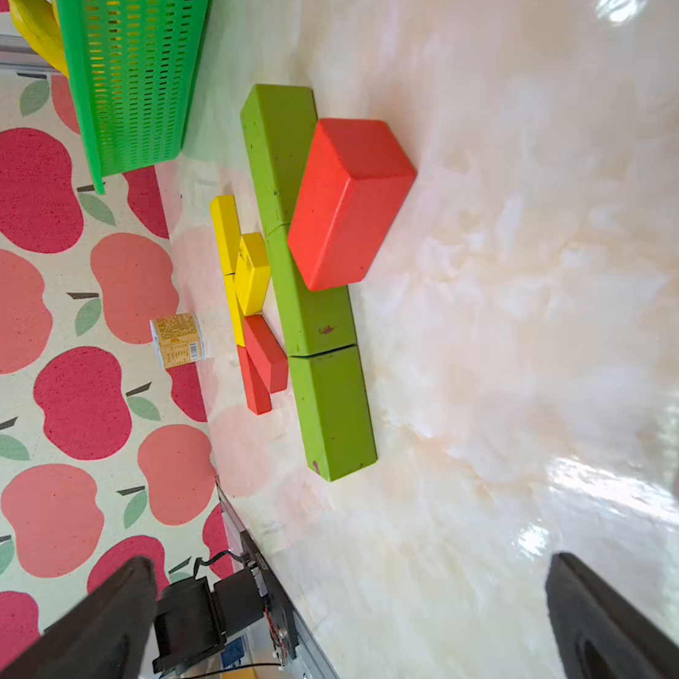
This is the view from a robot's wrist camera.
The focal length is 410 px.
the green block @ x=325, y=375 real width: 3.8 centimetres
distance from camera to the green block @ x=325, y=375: 20.6 centimetres
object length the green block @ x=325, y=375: 6.0 centimetres
